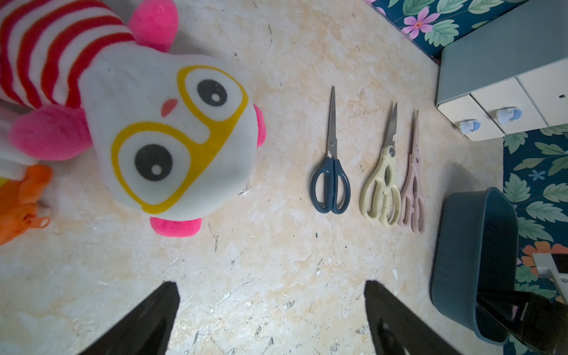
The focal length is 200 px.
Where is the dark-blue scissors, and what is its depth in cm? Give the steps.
Location: (330, 168)
Opposite edges: (330, 103), (330, 210)
Size in pixels = 210 - 103 = 107 px
Real size ~ 14.2 cm
Depth = focal length * real size / size in pixels = 200 * 14.2 / 107 = 26.5 cm
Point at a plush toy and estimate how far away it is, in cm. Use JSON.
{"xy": [168, 117], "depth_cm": 11.7}
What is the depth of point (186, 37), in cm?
20.4
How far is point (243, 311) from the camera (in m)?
0.21
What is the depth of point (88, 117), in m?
0.12
